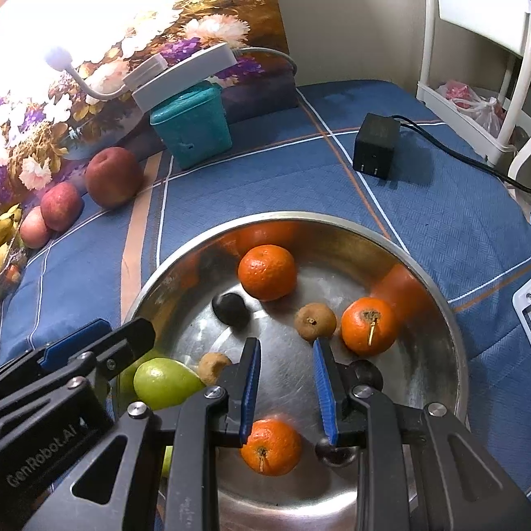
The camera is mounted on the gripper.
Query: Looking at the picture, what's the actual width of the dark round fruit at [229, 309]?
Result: around 23 millimetres
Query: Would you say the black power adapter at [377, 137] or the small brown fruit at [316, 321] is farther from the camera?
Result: the black power adapter
